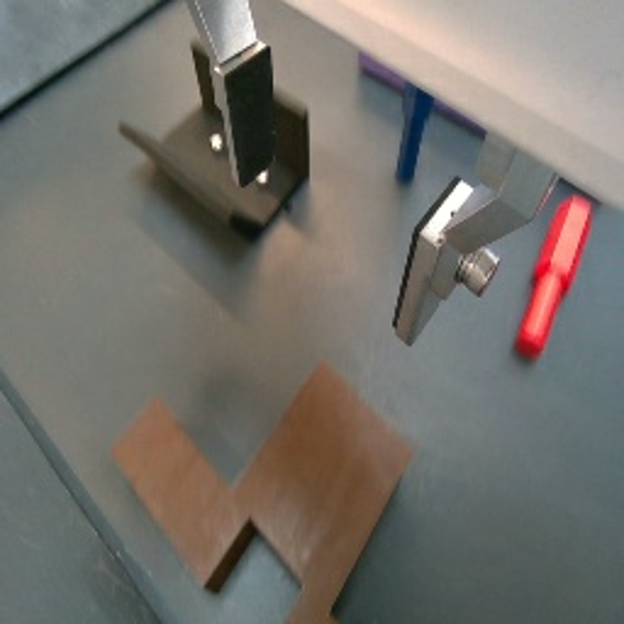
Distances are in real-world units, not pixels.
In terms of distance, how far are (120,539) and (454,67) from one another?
225 mm

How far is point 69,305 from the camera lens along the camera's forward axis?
0.27m

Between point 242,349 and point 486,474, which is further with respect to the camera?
point 242,349

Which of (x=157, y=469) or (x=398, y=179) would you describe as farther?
(x=398, y=179)

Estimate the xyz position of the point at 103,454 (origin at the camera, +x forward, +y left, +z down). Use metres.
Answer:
(0.223, 0.119, 0.064)

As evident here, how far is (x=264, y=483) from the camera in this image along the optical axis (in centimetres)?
18.5

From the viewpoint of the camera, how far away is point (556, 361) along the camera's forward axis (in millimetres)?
240

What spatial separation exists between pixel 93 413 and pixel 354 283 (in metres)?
0.18

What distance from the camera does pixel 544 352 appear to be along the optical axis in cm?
24.3

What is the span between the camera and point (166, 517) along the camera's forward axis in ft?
0.59

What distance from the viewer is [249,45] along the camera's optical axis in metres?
0.14

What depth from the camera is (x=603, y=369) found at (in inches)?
9.34

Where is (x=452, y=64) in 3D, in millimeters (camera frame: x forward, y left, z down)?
(67, -26, -33)

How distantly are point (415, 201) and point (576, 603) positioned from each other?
0.698 feet

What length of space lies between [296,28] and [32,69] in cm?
26.2

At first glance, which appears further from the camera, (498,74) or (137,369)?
(137,369)

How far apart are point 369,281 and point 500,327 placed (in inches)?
3.54

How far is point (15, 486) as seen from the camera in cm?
19.6

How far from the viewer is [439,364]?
9.52 inches

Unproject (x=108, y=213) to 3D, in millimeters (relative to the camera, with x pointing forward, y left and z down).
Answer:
(303, 158, -59)

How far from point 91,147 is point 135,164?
0.159 ft

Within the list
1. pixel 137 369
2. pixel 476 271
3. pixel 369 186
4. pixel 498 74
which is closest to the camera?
pixel 498 74

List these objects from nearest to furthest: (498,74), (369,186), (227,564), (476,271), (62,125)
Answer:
(498,74) → (476,271) → (227,564) → (369,186) → (62,125)
